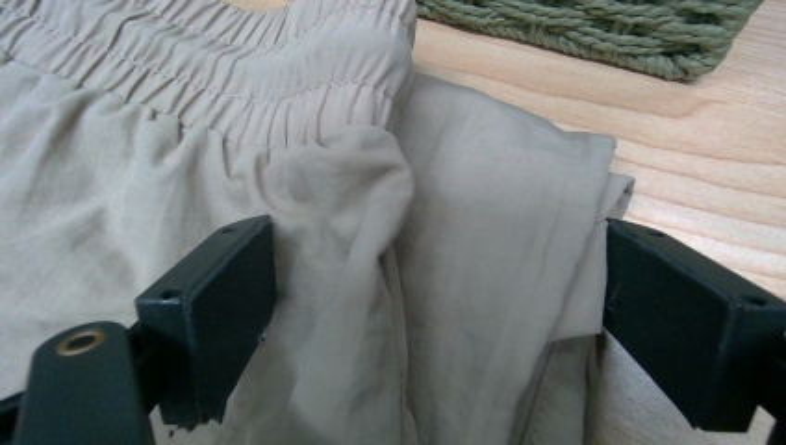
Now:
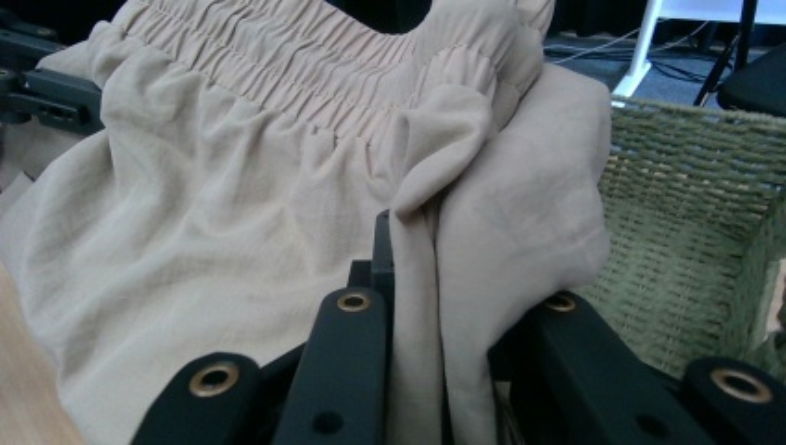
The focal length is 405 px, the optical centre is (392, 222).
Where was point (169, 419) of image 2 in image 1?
on the gripper
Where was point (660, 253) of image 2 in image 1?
out of view
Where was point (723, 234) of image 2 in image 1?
out of view
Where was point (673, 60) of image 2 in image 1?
out of view
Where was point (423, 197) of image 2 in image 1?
moved
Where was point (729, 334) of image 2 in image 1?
out of view
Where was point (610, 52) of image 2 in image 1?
out of view
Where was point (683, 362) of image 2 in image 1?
out of view
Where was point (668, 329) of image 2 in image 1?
out of view
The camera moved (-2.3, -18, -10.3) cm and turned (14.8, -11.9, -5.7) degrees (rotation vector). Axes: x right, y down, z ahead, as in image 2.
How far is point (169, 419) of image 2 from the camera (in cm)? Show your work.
Same point in image 1: it moves with the camera, so can't triangulate
Depth ≈ 4.9 cm
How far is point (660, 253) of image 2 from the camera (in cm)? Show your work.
Same point in image 1: out of view, so can't triangulate
Depth ≈ 35.1 cm
